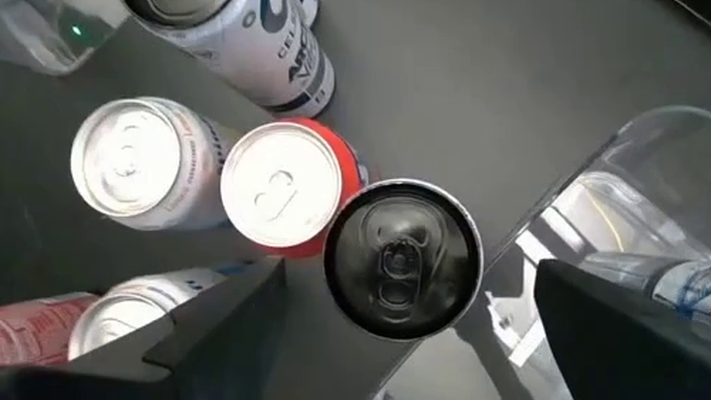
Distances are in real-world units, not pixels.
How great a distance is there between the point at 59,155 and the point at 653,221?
0.429 metres

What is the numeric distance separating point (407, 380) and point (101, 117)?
0.238m

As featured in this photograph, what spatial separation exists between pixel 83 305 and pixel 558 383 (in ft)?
1.044

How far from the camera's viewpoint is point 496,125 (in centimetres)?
30.7

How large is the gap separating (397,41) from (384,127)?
0.203 ft

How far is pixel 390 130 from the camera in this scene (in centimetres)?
32.0

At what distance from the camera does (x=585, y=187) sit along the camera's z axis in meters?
0.294

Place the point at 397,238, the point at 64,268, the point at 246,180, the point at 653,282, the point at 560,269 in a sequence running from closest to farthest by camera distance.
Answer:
the point at 560,269 → the point at 397,238 → the point at 246,180 → the point at 653,282 → the point at 64,268

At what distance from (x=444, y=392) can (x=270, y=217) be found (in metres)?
0.181

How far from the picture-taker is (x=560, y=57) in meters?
0.303

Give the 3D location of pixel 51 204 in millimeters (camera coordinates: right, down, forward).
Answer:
(-235, 3, 359)

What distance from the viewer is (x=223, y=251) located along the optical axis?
33.3 centimetres

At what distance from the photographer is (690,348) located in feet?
0.205

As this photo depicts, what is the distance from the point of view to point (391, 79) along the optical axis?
322mm

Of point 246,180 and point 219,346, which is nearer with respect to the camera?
point 219,346

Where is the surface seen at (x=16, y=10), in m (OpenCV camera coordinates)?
(-0.216, -0.121, 0.294)

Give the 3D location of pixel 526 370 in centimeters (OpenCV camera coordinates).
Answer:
(11.0, 10.9, 29.3)

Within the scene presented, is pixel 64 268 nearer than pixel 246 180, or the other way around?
pixel 246 180

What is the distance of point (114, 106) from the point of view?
219mm

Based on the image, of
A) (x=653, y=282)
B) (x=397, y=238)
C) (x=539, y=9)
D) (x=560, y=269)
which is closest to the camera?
(x=560, y=269)

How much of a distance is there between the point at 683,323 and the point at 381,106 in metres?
0.268

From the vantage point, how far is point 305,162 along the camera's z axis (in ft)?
0.656

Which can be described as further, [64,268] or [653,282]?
[64,268]
